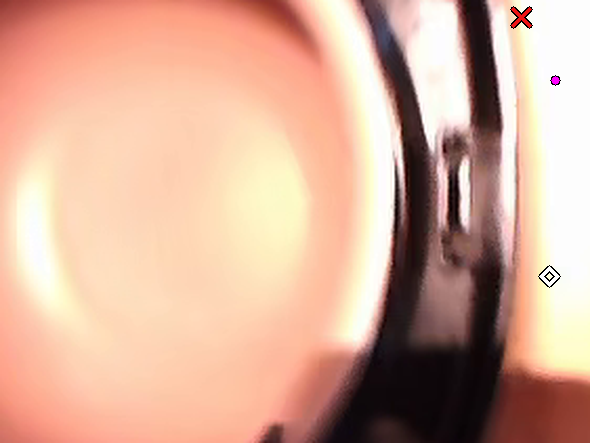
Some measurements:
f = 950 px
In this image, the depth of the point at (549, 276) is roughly 204mm.
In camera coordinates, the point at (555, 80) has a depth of 205mm.
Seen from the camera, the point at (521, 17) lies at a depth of 207mm.
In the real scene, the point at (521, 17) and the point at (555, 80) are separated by 16mm, point to point.
